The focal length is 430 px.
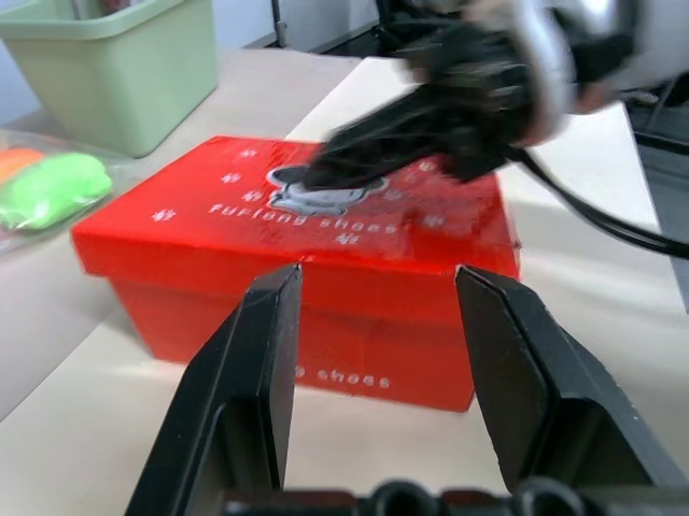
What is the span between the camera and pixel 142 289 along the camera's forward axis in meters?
0.214

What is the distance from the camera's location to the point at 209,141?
28.7 centimetres

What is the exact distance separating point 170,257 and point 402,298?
10.4 cm

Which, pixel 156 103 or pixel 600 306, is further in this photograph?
pixel 156 103

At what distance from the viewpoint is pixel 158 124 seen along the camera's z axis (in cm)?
46.4

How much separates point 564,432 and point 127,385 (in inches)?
9.82

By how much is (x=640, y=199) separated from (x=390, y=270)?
1.044 feet

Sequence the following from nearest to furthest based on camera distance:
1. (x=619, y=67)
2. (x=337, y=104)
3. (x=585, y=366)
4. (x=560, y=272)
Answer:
(x=585, y=366) < (x=619, y=67) < (x=560, y=272) < (x=337, y=104)

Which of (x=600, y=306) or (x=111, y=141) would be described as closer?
(x=600, y=306)

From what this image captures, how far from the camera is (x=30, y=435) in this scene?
228mm

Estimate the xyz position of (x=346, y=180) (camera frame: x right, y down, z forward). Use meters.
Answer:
(0.001, -0.038, 0.202)

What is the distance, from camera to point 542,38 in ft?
0.472

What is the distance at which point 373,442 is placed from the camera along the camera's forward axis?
8.43 inches

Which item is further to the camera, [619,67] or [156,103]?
[156,103]

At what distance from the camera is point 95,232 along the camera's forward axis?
19.4 cm

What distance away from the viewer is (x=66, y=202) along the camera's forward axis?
1.150 feet

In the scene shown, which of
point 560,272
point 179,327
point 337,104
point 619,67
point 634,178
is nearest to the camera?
point 619,67

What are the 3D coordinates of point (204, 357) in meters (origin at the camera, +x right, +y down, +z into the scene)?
(-0.022, 0.016, 0.067)

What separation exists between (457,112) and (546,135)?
0.036 m

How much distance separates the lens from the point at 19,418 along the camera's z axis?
0.236 m

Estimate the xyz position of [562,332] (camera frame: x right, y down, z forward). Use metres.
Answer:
(0.036, 0.012, 0.069)

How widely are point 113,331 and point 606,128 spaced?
0.532 metres

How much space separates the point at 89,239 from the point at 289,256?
0.098 meters
